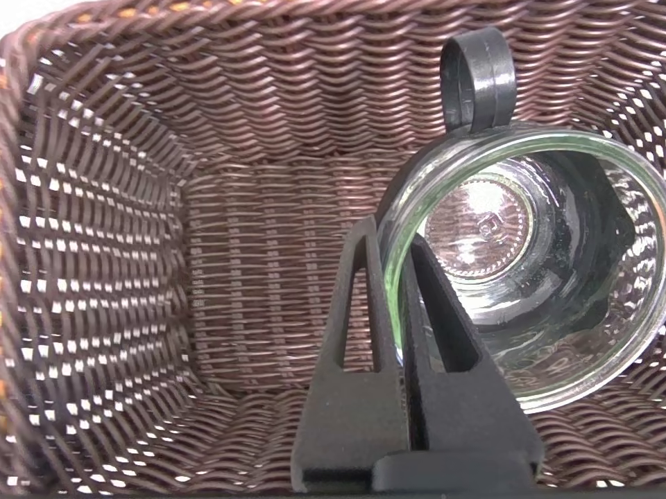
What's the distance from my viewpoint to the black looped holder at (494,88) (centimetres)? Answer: It's about 13.3 centimetres away.
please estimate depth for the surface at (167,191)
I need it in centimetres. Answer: It's roughly 24.2 centimetres from the lens.
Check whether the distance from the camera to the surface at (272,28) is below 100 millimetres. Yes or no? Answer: no
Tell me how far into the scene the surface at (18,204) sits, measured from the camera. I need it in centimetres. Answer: Roughly 16.5 centimetres from the viewpoint.
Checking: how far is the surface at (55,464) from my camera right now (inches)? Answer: 6.2 inches or so.
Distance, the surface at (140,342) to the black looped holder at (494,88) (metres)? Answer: Best guess: 0.184 metres.
